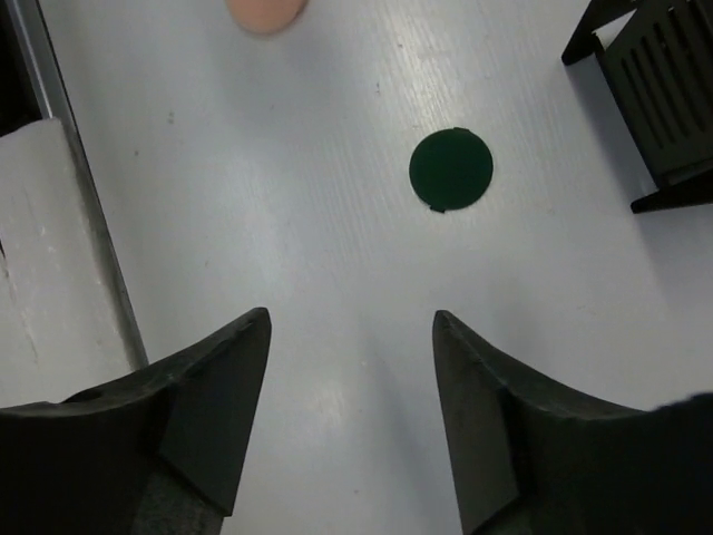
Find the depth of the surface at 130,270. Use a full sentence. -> In this image, the depth of the surface at 130,270 is roughly 346 mm.
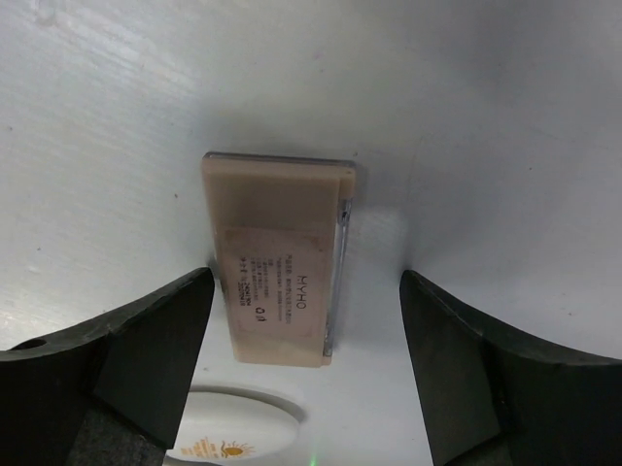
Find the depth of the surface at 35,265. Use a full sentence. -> In this image, the depth of the surface at 35,265 is roughly 154 mm.
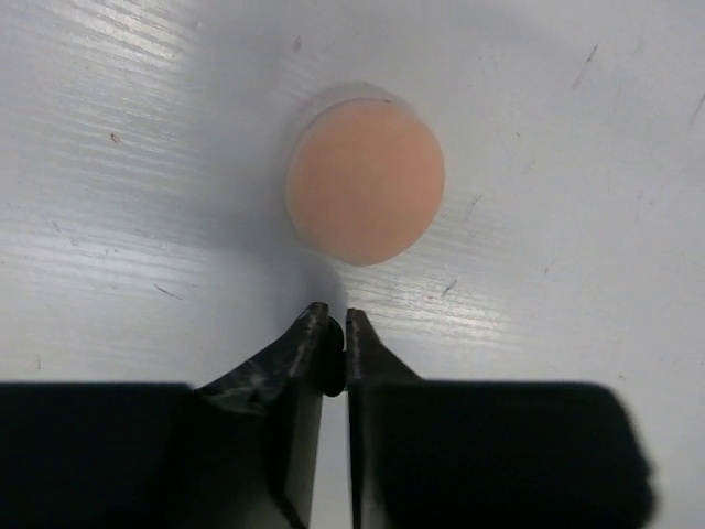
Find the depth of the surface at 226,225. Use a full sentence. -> In this image, the depth of the surface at 226,225 is roughly 156 mm.
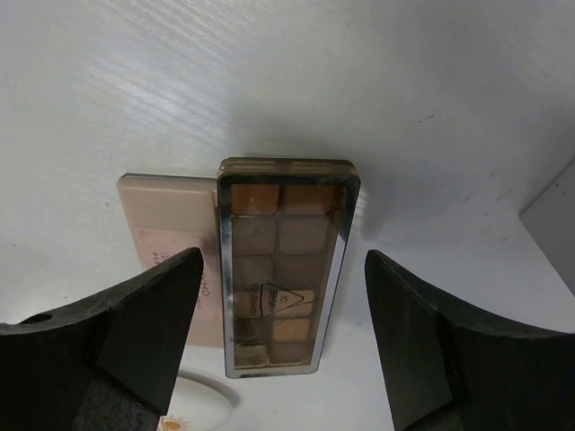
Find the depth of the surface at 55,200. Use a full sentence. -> In this image, the depth of the surface at 55,200 is roughly 160 mm.
